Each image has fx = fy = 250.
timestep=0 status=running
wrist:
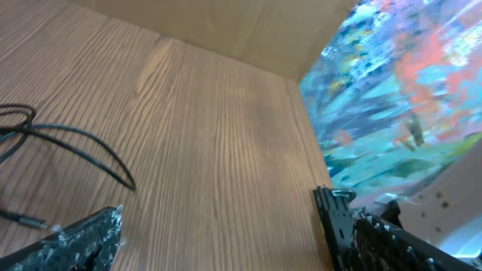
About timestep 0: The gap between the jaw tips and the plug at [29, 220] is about 0.300 meters.
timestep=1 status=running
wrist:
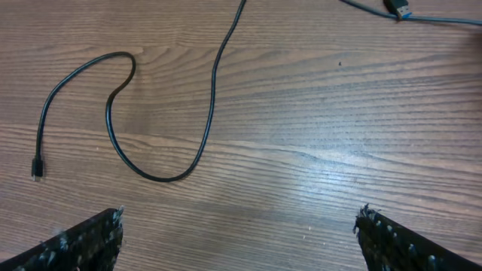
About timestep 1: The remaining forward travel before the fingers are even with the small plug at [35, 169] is 0.182 meters.
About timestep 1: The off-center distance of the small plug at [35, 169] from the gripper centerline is 0.258 meters to the left.
